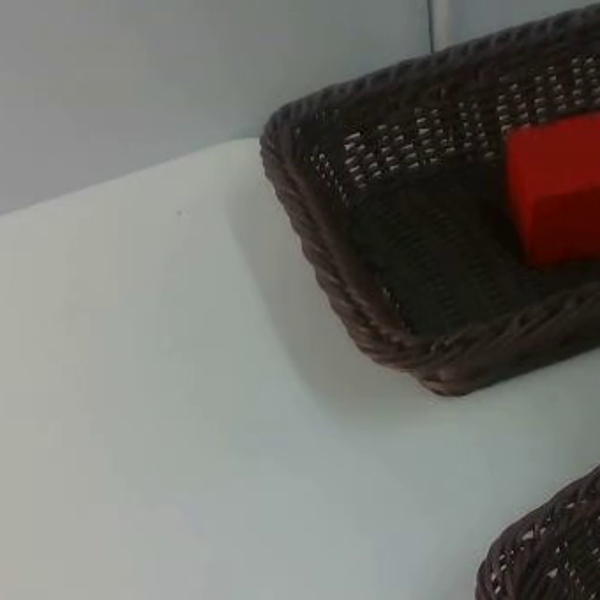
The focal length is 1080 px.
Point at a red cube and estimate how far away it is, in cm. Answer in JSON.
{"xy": [567, 182], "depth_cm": 52.6}
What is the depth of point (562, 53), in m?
0.596
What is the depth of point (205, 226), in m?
0.619
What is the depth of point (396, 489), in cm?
51.6
